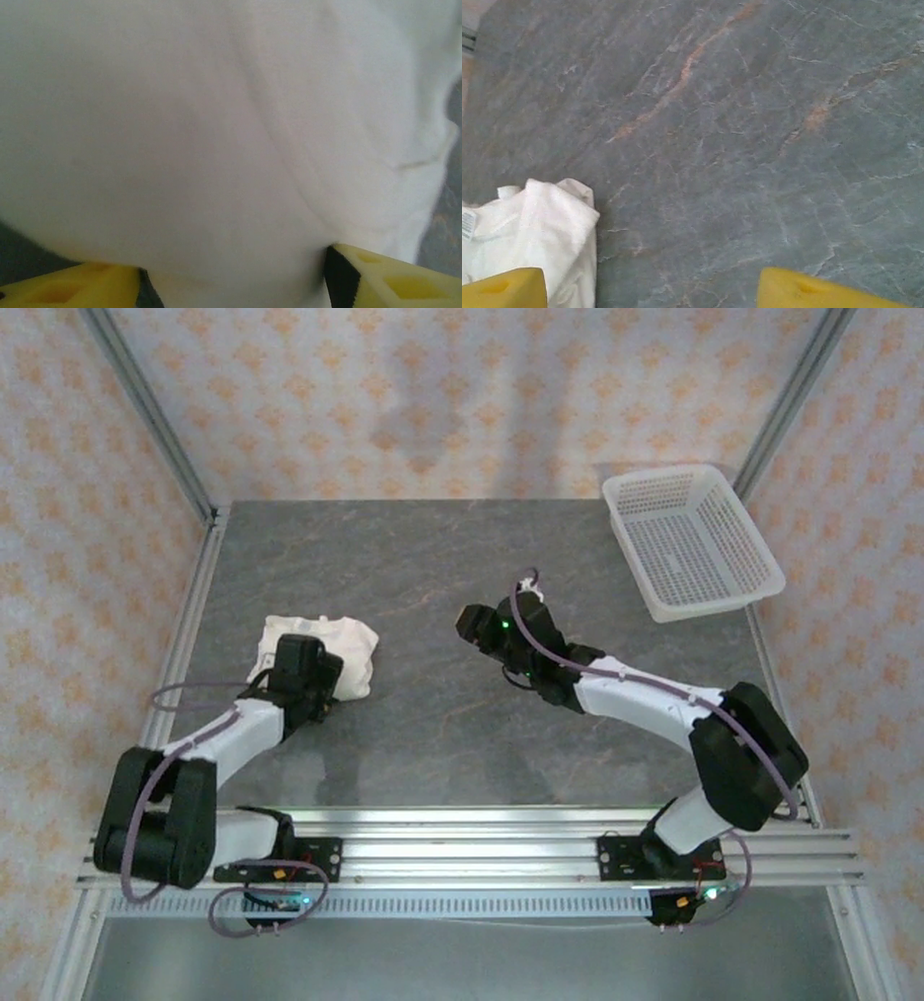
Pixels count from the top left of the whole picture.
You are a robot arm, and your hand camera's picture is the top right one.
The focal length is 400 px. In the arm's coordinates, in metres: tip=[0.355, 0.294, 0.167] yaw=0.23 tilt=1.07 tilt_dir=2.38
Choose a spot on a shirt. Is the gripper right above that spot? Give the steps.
Shirt: at (540, 241)
Going straight down, the gripper lands at: (866, 287)
Gap right in the image ≈ -0.216 m
Gap up in the image ≈ 0.035 m
Image right, in the arm's axes = (cos(yaw), sin(yaw)) = (cos(0.23), sin(0.23)) = (0.974, 0.228)
Image up, in the arm's axes = (-sin(yaw), cos(yaw)) = (-0.228, 0.974)
Move = gap right * image right + gap up * image up = -0.216 * (0.974, 0.228) + 0.035 * (-0.228, 0.974) = (-0.218, -0.015) m
New position = tip + move = (0.355, 0.294) + (-0.218, -0.015) = (0.137, 0.279) m
Distance to move = sqrt((-0.218)^2 + (-0.015)^2) = 0.219 m
Lined up (within 0.02 m)? 0.219 >= 0.02, so no
